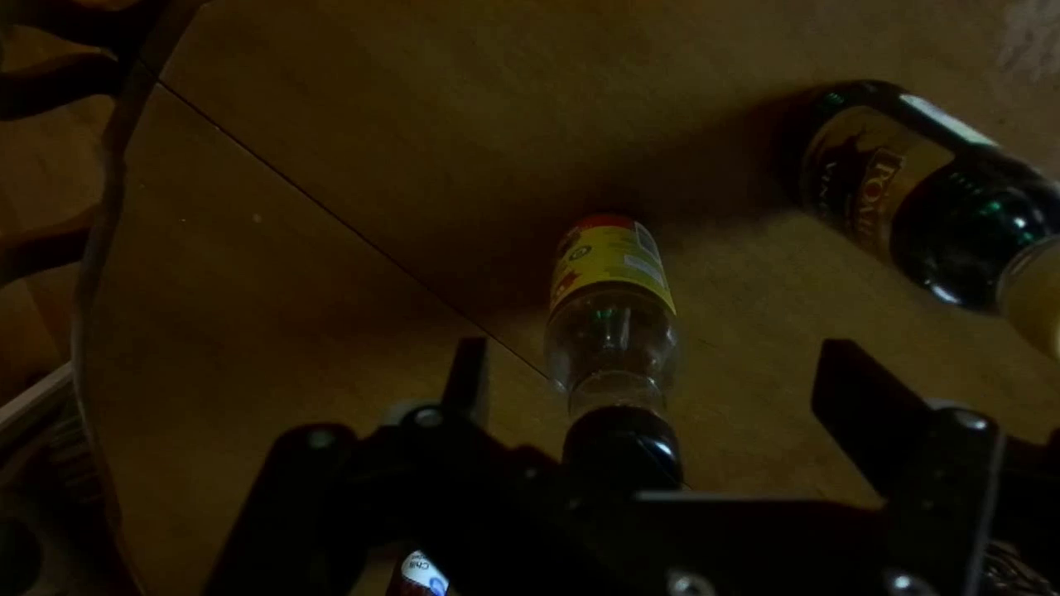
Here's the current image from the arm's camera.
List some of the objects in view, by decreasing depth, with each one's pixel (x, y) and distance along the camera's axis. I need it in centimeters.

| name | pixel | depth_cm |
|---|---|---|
| clear plastic bottle | [611, 338] | 25.7 |
| dark green glass bottle | [919, 189] | 20.2 |

